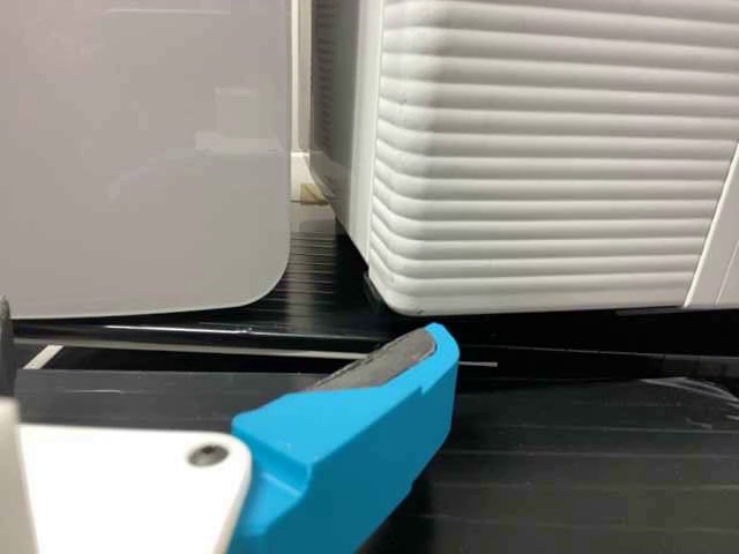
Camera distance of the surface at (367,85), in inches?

It's roughly 10.2 in from the lens.

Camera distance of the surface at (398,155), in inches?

It's roughly 8.6 in from the lens.

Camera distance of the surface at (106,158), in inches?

It's roughly 9.6 in from the lens.

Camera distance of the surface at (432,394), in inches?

It's roughly 4.5 in from the lens.

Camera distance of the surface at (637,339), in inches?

It's roughly 12.0 in from the lens.

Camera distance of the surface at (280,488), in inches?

It's roughly 3.2 in from the lens.

